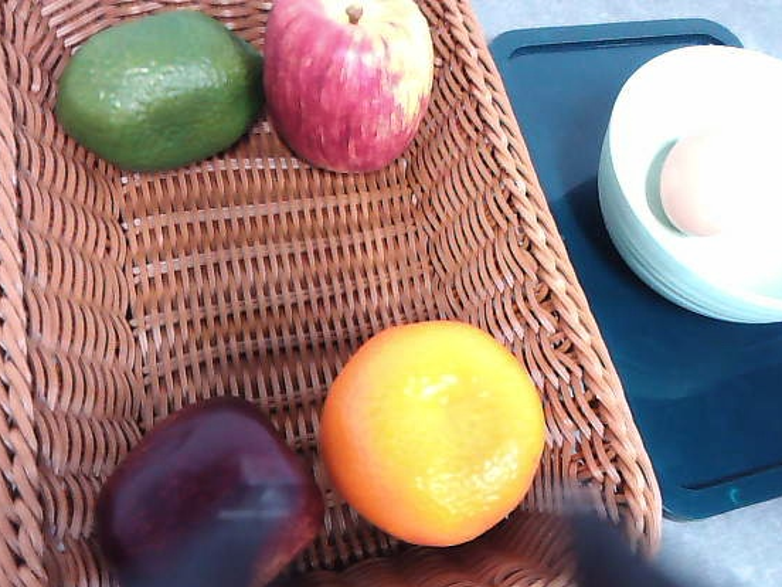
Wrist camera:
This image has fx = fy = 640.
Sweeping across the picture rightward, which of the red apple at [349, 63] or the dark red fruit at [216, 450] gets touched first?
the dark red fruit
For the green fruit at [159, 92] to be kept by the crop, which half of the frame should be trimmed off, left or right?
right
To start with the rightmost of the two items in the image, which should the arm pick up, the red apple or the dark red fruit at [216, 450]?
the red apple
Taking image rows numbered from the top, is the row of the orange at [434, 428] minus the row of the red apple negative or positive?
positive
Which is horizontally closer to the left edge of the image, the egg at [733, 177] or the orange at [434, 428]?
the orange
